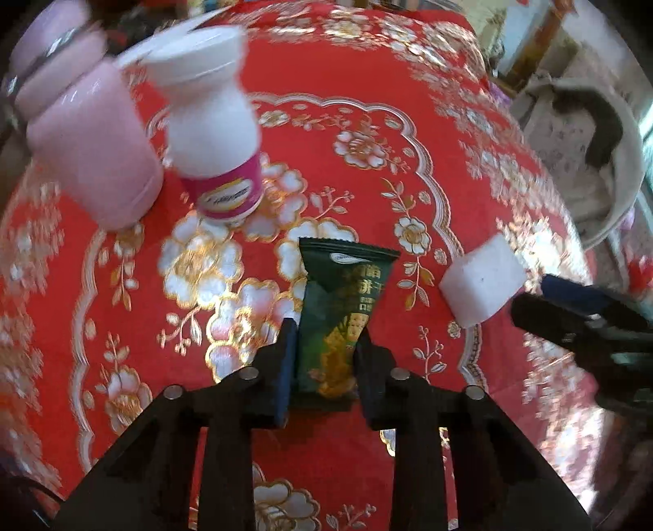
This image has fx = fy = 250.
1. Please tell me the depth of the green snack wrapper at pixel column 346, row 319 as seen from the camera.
Roughly 4.3 inches.
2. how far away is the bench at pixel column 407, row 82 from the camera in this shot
Its depth is about 10.5 inches.
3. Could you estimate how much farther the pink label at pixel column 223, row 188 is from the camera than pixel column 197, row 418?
Just about 2.1 inches.
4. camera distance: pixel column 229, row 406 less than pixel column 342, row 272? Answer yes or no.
Yes.
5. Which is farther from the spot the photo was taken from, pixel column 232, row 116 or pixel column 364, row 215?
pixel column 364, row 215
